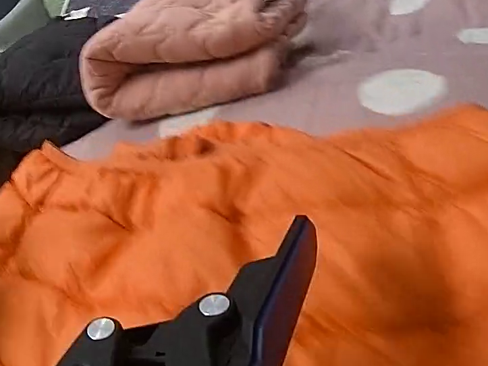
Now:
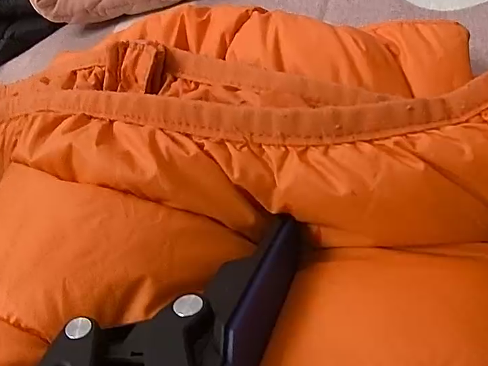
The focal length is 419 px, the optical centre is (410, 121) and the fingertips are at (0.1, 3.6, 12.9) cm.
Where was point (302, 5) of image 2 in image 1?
[295, 116]
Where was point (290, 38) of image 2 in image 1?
[287, 143]
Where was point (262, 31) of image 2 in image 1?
[269, 138]
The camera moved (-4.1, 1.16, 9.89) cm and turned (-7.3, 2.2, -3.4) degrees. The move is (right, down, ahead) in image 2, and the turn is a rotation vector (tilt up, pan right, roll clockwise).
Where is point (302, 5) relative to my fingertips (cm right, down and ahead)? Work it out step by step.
Same point in image 1: (295, 116)
Lens distortion: too large to triangulate
Depth by eye ≈ 22.6 cm
Right of the camera ≈ -6.1 cm
Down from the camera ≈ -6.6 cm
Offset = (right, down, depth) - fingertips = (-6.1, -6.6, 22.6) - (0.1, 3.6, 12.9) = (-6.2, -10.2, 9.7) cm
Between the fingers? no
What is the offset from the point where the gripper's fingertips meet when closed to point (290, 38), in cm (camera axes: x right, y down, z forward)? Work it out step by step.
Same point in image 1: (287, 143)
Lens distortion: too large to triangulate
Depth by eye ≈ 14.0 cm
Right of the camera ≈ -4.2 cm
Down from the camera ≈ -2.9 cm
Offset = (right, down, depth) - fingertips = (-4.2, -2.9, 14.0) - (0.1, 3.6, 12.9) = (-4.3, -6.5, 1.1) cm
Between the fingers? no
